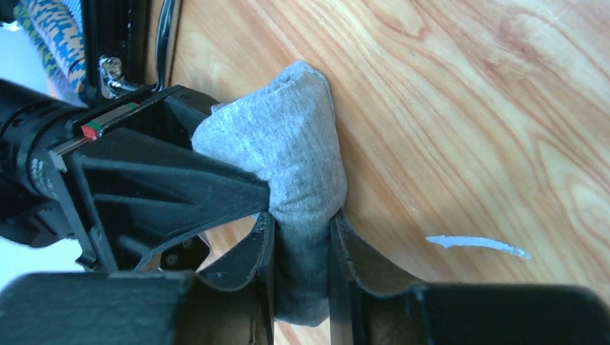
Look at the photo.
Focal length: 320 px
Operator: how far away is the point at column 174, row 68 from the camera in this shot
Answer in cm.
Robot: About 22.5 centimetres.
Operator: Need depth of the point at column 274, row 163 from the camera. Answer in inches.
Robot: About 4.9 inches.
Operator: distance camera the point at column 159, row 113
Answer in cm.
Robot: About 16.7 centimetres.
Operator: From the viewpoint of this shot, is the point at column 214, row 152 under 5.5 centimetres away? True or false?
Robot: False.
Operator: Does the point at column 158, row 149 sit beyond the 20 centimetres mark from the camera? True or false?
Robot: False.
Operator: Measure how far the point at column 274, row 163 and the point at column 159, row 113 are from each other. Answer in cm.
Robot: About 8.3 centimetres.
